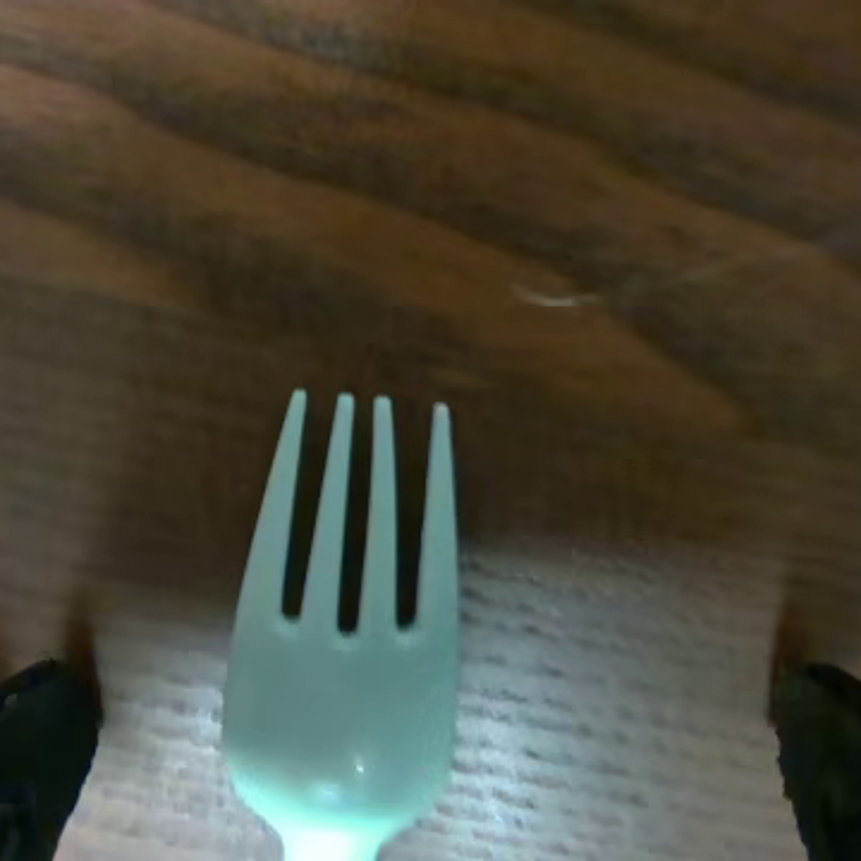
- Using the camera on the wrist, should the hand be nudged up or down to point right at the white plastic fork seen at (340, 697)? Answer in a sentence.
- Seen from the hand camera, aiming at the white plastic fork calls for a shift up.
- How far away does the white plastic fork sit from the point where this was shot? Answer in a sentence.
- The camera sees the white plastic fork at a depth of 83 mm.
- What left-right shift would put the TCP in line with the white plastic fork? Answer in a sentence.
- The sideways correction needed to align the end effector with the white plastic fork is 8 mm to the left.
